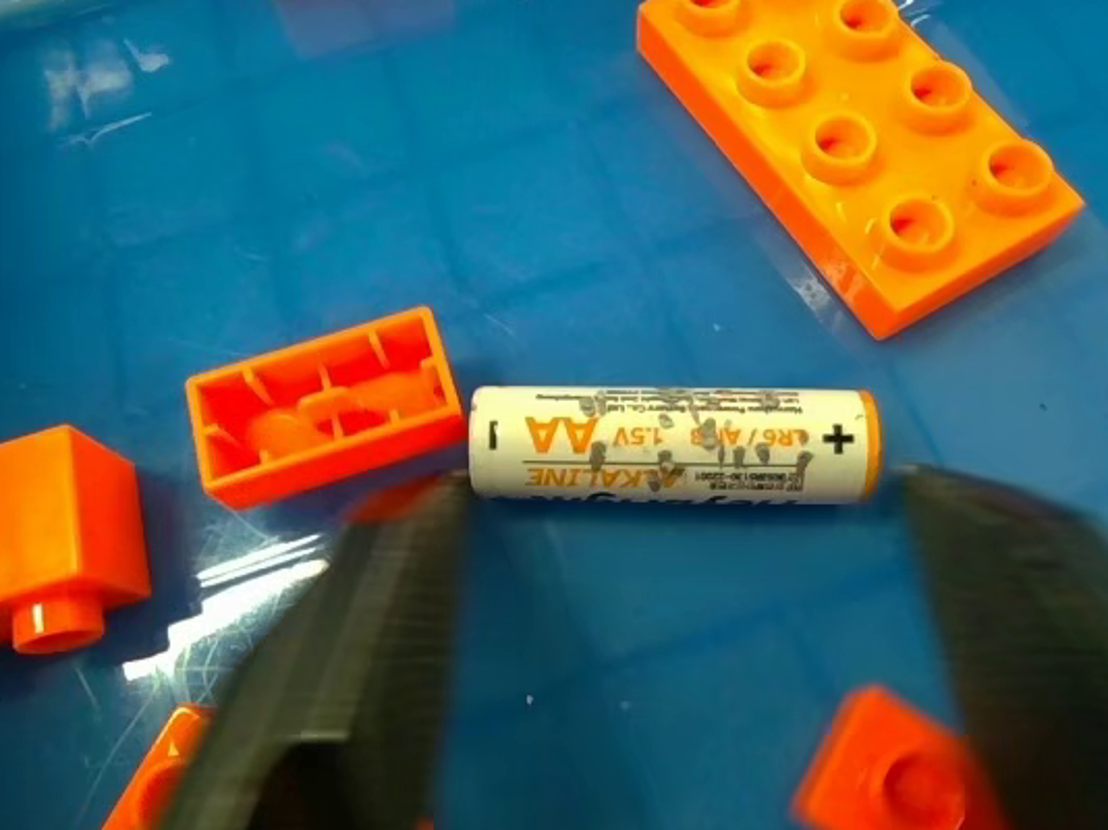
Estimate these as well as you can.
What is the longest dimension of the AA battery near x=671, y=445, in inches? 2.0 in.
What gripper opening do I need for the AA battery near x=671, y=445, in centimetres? 1.4 cm.
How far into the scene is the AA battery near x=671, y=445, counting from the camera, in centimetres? 10.0 cm.
